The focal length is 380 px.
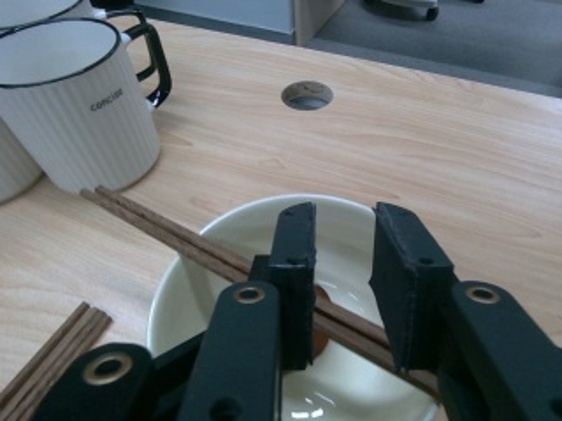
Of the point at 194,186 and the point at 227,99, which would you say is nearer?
the point at 194,186

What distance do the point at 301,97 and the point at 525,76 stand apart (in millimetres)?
1443

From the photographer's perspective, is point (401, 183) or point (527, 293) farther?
point (401, 183)

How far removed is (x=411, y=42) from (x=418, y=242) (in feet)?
5.766

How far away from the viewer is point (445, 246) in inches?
9.64

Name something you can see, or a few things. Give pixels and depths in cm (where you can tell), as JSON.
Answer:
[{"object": "bowl", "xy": [230, 220], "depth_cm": 18.5}, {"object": "chopsticks", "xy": [164, 230]}]

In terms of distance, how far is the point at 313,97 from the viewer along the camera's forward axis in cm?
37.1

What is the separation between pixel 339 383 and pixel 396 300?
12.7 cm

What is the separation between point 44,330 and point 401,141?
282 mm

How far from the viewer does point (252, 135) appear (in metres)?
0.331

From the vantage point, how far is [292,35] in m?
1.562

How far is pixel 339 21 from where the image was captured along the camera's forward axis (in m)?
1.746

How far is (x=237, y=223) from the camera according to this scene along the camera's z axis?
18.8 cm

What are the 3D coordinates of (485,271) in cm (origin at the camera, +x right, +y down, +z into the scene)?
(13.0, 3.8, 23.1)

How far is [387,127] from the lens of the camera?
328 millimetres

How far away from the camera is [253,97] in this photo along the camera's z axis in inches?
14.51

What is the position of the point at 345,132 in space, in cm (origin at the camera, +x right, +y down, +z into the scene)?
(5.6, -6.8, 32.7)

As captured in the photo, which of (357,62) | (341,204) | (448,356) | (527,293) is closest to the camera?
(448,356)
